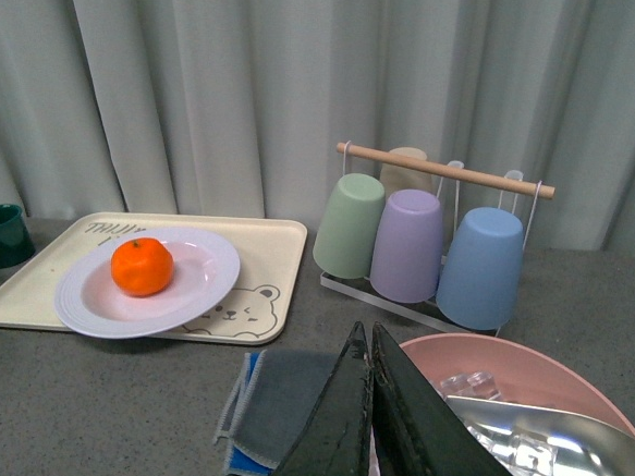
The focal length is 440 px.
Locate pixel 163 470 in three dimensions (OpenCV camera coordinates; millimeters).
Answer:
(-130, 197, 367)

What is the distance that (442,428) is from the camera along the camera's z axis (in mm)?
66

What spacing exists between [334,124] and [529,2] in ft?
0.912

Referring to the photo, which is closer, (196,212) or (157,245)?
(157,245)

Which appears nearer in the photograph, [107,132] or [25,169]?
[107,132]

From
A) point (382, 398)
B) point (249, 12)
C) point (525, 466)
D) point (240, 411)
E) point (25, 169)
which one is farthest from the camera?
point (25, 169)

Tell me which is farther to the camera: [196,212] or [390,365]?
[196,212]

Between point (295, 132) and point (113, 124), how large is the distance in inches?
10.23

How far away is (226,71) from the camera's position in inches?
22.39

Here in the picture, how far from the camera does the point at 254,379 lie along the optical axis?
41.8 centimetres

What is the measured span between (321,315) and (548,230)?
0.401 meters

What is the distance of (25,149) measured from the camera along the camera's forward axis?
0.698m

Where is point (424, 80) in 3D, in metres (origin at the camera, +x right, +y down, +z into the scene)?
(0.140, -0.207, 0.565)

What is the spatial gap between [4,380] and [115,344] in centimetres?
10.8

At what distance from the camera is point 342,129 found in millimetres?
598

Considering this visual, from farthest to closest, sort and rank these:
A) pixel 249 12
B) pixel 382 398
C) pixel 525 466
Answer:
pixel 249 12 > pixel 525 466 > pixel 382 398

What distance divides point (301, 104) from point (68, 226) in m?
0.454

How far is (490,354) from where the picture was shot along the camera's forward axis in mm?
362

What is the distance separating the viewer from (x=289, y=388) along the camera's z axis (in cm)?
7.6

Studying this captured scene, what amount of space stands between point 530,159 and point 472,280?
282 millimetres

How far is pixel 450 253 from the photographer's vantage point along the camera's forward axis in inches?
17.03

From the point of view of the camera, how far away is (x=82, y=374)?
0.457 metres

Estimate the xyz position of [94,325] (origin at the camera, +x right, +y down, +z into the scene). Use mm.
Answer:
(-240, 94, 466)
